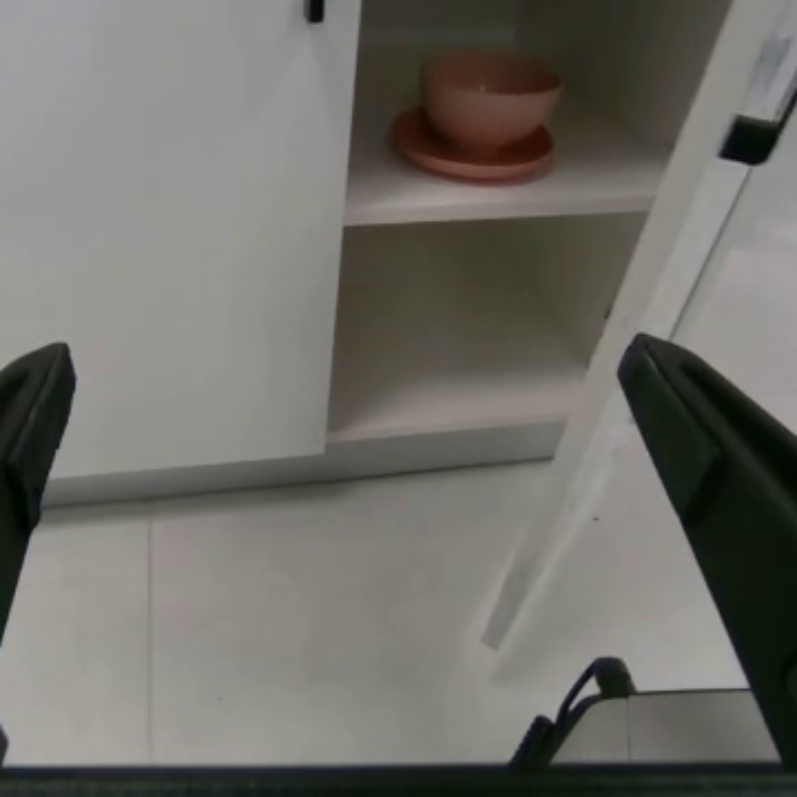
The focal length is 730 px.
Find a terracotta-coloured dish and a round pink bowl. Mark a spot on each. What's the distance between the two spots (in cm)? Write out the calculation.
Terracotta-coloured dish: at (512, 164), depth ~ 72.2 cm
Round pink bowl: at (512, 102), depth ~ 70.1 cm
Difference across the image ~ 5.3 cm
Depth difference = 72.2 - 70.1 = 2.1 cm
Straight-line distance = sqrt(difference across the image**2 + depth difference**2) = sqrt(5.3**2 + 2.1**2) = 5.7 cm
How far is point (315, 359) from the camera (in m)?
0.760
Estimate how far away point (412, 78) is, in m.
0.923
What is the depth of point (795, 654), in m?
0.087
